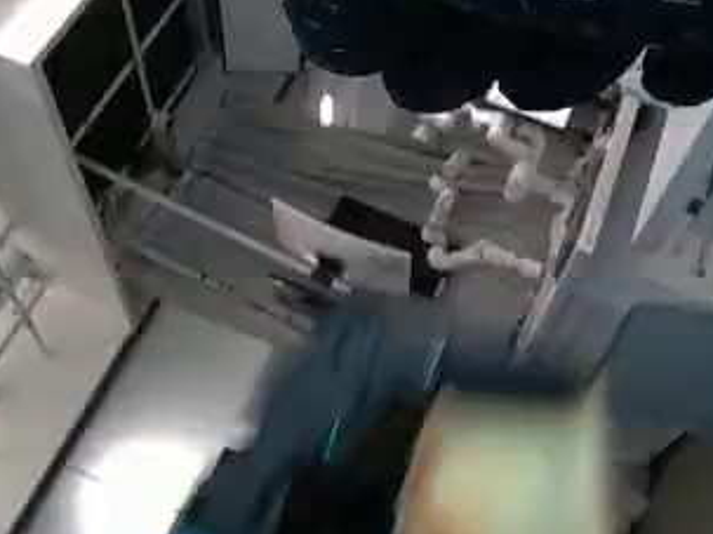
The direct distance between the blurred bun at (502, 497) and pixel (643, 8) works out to 0.13 m.
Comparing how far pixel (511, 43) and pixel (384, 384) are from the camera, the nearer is pixel (511, 43).
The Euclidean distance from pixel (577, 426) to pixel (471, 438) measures 0.02 m.
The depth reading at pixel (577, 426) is 0.19 m.
